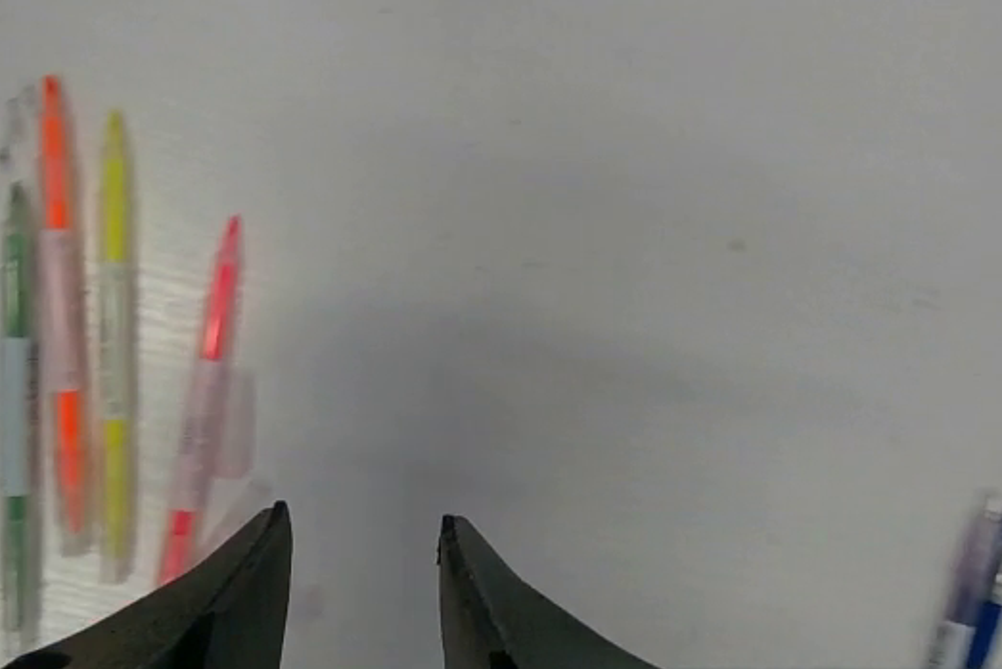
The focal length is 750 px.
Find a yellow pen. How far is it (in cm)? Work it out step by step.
Location: (115, 161)
Endpoints: (115, 110), (115, 581)
Span in pixels = 581 - 110 = 471 px
Physical span ≈ 14.8 cm
Depth = focal length · physical span / span in pixels = 750 · 14.8 / 471 = 23.6 cm
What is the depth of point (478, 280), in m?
0.253
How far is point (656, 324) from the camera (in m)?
0.266
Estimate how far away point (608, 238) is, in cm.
25.9
